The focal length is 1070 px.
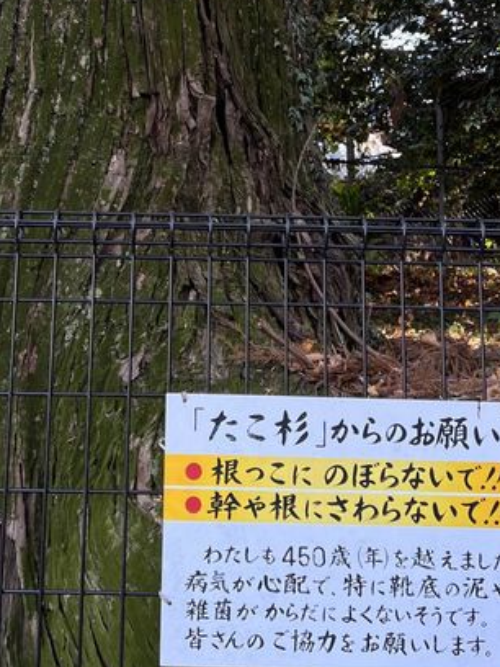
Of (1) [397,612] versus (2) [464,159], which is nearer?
(1) [397,612]

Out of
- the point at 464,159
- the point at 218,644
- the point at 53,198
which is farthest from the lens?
the point at 464,159

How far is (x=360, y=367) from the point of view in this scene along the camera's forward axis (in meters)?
3.16

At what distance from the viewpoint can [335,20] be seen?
10.4 m

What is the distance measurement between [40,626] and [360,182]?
8.35m

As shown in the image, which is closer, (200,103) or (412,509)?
(412,509)

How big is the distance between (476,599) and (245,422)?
666 mm

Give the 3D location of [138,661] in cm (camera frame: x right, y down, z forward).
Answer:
(-27, 78, 268)

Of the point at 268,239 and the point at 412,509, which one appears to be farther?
the point at 268,239

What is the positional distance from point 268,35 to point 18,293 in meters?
1.47

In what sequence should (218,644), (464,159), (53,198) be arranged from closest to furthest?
(218,644)
(53,198)
(464,159)

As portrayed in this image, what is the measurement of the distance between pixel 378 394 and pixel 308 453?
642 mm

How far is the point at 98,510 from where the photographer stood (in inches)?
110

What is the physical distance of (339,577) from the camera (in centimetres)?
256

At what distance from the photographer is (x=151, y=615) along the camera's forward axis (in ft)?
8.76

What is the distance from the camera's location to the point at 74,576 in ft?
9.07

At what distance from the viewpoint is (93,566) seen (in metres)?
2.74

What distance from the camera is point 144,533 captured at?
2.72 metres

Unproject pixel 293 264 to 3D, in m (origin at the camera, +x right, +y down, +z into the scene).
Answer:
(0.14, -0.22, 3.42)

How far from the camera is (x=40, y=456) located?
2.87m

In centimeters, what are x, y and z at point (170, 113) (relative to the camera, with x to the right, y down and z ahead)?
(-25, -68, 329)

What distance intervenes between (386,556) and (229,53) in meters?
1.78

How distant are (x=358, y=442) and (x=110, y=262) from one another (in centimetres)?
90
